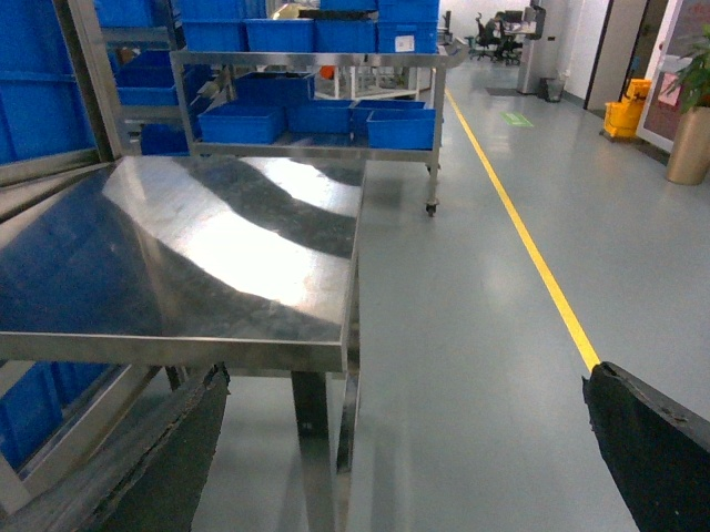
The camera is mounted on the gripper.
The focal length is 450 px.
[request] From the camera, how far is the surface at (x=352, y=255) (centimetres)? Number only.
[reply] 58.8
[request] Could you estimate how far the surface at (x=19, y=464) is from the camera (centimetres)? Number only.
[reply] 84.2
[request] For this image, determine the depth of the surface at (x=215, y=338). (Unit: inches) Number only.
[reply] 17.2
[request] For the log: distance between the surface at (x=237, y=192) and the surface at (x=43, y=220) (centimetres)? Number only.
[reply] 30.5
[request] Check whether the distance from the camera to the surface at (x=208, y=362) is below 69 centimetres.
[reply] yes
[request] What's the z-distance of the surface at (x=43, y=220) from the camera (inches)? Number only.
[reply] 27.7
